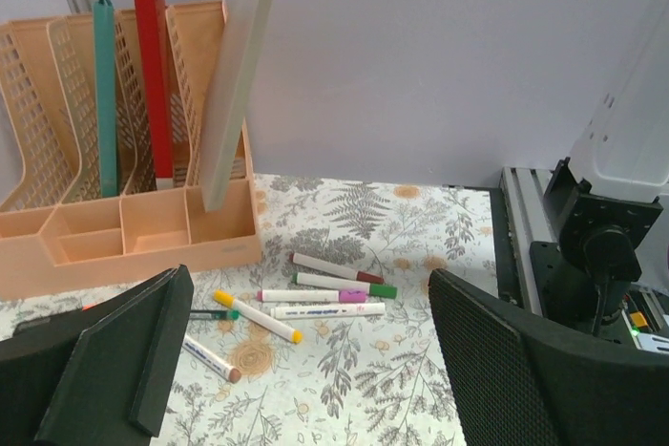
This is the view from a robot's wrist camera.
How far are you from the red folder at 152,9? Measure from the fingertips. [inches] Around 15.9 inches, I'd say.
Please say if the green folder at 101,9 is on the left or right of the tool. My answer: left.
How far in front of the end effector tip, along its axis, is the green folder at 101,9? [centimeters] Approximately 35.8 centimeters.
